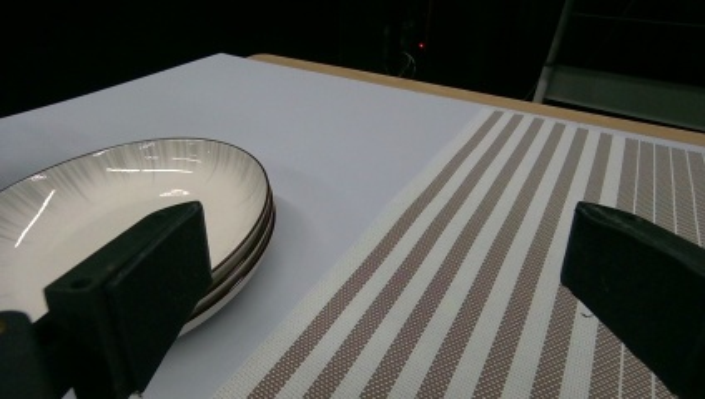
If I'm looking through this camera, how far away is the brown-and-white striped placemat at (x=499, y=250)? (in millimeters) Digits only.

244

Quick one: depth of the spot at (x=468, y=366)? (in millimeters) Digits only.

180

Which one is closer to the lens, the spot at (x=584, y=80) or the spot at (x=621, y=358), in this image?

spot at (x=621, y=358)

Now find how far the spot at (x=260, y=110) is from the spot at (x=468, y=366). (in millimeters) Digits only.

373

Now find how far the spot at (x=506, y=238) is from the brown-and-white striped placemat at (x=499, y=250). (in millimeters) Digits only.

14

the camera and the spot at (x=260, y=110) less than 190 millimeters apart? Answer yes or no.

No.

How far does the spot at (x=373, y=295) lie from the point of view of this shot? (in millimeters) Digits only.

218

